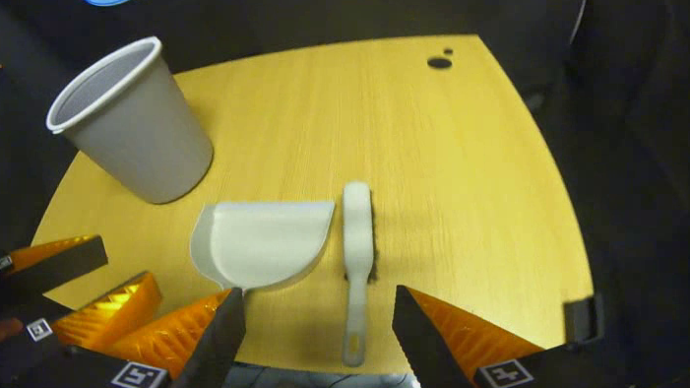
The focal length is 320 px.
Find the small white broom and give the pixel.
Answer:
(356, 249)

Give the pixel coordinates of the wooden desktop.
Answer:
(369, 131)

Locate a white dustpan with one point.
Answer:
(261, 242)

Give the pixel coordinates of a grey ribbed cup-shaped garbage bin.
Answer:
(135, 121)

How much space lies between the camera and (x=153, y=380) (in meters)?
0.059

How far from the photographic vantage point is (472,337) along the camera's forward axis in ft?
0.312

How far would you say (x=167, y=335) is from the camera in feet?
0.292

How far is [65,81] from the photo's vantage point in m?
0.516
